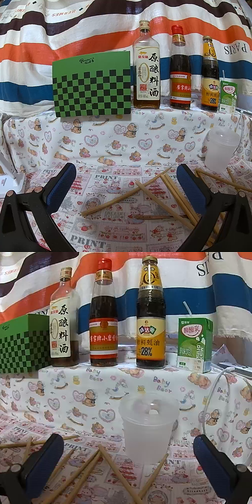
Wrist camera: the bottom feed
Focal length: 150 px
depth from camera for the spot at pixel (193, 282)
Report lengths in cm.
27.6
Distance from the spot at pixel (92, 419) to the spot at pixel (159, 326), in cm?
23.4
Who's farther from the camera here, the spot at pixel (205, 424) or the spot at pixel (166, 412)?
spot at pixel (205, 424)
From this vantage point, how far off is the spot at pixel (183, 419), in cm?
28.3
